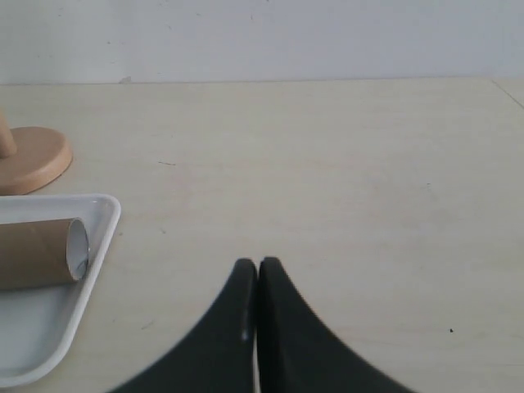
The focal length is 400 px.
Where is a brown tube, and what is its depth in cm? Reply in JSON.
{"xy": [42, 253], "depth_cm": 30.5}
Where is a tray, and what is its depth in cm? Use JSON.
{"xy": [38, 318], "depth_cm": 31.0}
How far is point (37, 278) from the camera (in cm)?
31.2
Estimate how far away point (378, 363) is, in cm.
27.6
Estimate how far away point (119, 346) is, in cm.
29.1
